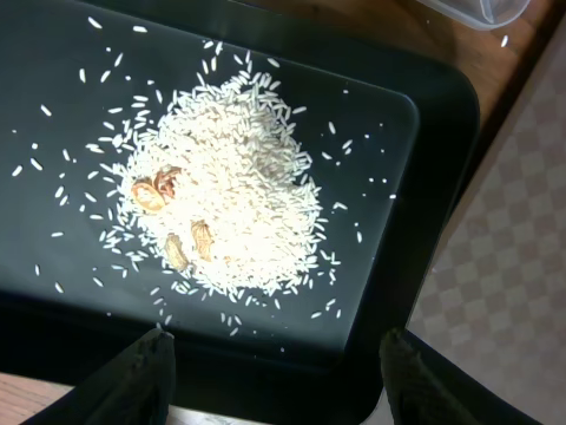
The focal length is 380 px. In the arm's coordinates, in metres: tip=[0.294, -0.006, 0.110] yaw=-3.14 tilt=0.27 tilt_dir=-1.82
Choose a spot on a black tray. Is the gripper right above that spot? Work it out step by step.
Black tray: pixel (4, 52)
Going straight down, the gripper lands at: (260, 236)
Gap right in the picture ≈ -0.125 m
Gap up in the picture ≈ 0.091 m
Picture right, in the arm's axes = (cos(yaw), sin(yaw)) = (cos(-3.14), sin(-3.14)) = (-1.000, -0.002)
Picture up, in the arm's axes = (-sin(yaw), cos(yaw)) = (0.002, -1.000)
Move = gap right × picture right + gap up × picture up = -0.125 × (-1.000, -0.002) + 0.091 × (0.002, -1.000) = (0.125, -0.091) m
Goal = tip + move = (0.294, -0.006) + (0.125, -0.091) = (0.419, -0.097) m
Distance to move = √(0.125² + (-0.091)²) = 0.155 m
Lined up (within 0.02 m)? 0.155 ≥ 0.02, so no
